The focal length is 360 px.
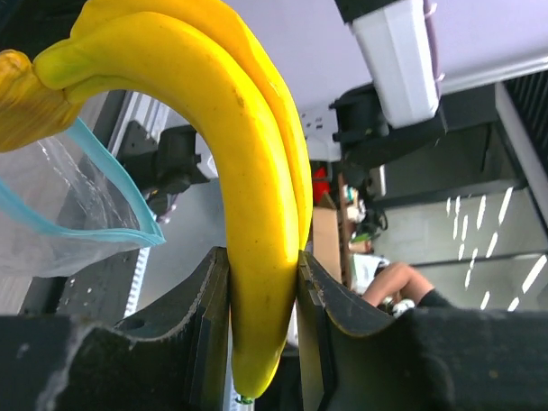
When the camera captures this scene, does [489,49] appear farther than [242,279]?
Yes

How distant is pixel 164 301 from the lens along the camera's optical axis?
84 millimetres

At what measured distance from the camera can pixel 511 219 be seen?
11.801 ft

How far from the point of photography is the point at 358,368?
0.051m

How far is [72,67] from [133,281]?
45.2 cm

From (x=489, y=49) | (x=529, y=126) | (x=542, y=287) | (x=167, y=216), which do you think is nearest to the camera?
(x=167, y=216)

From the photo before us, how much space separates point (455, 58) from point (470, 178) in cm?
332.3

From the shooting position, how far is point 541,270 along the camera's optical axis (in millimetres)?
3536

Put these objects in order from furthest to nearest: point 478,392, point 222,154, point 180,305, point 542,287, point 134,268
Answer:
point 542,287
point 134,268
point 222,154
point 180,305
point 478,392

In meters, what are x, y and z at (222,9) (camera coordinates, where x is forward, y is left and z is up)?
(0.131, 0.019, 0.073)

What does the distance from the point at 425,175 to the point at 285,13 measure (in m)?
3.521

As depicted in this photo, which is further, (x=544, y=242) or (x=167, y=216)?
(x=544, y=242)

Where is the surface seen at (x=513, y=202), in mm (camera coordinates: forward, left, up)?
(3571, -2421, 31)

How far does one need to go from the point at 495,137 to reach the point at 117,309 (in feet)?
13.152

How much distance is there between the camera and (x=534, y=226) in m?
3.529

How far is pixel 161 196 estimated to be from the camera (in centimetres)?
59.2

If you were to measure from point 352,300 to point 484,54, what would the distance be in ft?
2.720

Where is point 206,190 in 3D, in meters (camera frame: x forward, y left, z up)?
(0.813, 0.155, 0.034)

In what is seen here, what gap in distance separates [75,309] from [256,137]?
1.389 ft

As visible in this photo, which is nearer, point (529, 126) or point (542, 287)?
point (529, 126)

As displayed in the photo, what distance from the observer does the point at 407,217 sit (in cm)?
401.3

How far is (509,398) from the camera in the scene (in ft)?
0.097

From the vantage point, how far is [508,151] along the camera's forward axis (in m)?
3.459
